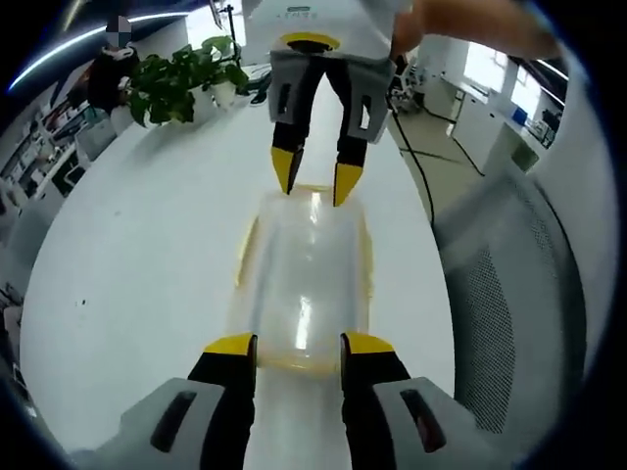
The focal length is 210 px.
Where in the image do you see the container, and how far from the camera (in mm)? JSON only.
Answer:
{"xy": [304, 284], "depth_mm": 237}

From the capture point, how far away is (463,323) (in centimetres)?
22.1

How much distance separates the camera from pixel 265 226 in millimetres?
284

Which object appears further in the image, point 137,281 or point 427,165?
point 427,165

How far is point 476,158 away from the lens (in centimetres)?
165.7

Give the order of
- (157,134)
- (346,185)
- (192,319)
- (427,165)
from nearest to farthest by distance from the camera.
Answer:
(346,185) → (192,319) → (157,134) → (427,165)

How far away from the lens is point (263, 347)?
19.6 cm

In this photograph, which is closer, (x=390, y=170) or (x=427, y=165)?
(x=390, y=170)

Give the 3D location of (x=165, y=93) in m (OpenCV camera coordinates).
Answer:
(-0.383, -0.385, 0.350)

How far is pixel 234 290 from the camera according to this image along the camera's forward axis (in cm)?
23.2

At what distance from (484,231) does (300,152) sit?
264mm

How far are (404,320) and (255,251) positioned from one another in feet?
0.667

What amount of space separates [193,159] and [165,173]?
76mm

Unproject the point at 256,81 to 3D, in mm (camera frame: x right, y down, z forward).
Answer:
(-207, -615, 630)

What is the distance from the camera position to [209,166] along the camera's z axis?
37.1 centimetres

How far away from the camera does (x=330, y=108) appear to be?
528 mm

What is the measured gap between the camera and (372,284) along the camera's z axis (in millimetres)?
236

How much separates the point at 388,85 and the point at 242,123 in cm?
48.4
